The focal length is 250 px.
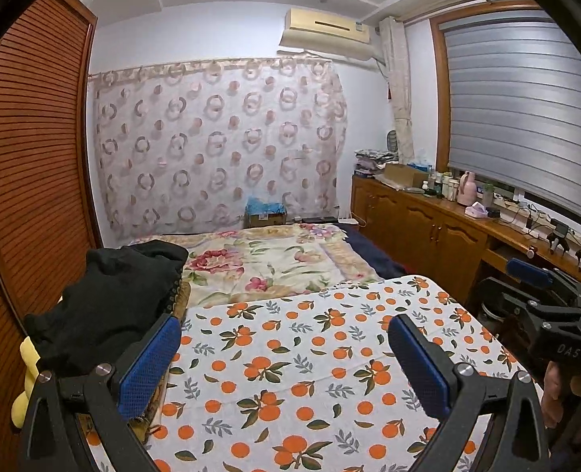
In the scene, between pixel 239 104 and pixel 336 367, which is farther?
pixel 239 104

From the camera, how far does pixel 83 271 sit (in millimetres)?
849

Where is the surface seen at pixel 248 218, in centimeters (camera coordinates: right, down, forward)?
(-34.4, -15.0, 202.6)

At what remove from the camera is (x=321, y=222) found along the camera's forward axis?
2.16 m

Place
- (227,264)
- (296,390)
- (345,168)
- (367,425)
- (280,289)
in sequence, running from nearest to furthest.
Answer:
(367,425), (296,390), (280,289), (227,264), (345,168)

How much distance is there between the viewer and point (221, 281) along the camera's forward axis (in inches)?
37.45

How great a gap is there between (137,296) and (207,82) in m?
2.01

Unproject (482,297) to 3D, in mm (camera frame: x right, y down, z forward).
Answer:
(1181, 355, 1146)

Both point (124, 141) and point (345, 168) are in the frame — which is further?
point (345, 168)

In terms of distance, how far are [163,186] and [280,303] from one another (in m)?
1.88

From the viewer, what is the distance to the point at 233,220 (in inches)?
84.42

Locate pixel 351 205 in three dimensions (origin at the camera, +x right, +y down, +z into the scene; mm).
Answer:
(604, -302, 2381)

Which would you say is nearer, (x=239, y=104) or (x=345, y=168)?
(x=239, y=104)

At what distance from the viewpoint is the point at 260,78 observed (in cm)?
176.8

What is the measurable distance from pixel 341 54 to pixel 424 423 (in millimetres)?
2455

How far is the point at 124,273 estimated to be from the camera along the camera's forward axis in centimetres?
27.5

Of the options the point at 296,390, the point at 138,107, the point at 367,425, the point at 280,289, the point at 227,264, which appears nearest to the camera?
the point at 367,425

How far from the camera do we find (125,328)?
21.6 cm

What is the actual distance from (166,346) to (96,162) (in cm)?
235.4

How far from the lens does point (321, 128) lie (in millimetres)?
2041

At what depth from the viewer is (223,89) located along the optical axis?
1732 mm

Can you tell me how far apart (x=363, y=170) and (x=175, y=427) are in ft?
7.46

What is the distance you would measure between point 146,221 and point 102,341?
2.06 metres
